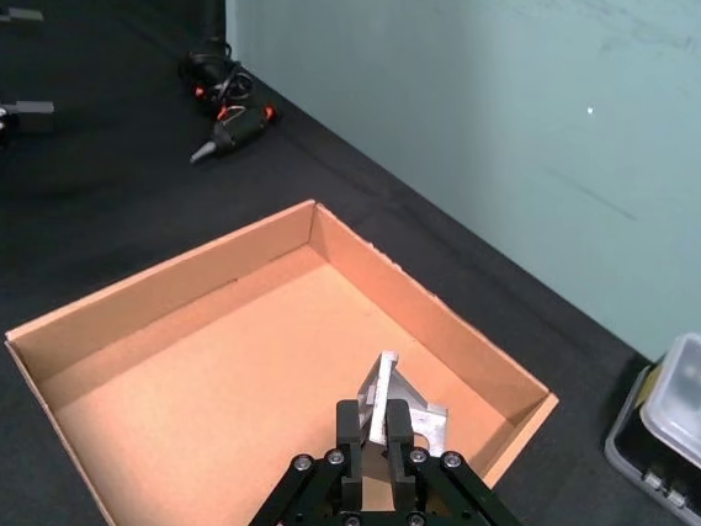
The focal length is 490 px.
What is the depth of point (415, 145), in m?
0.784
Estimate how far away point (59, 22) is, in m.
0.575
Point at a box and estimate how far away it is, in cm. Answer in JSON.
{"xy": [181, 382], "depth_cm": 26.9}
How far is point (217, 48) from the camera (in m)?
0.497
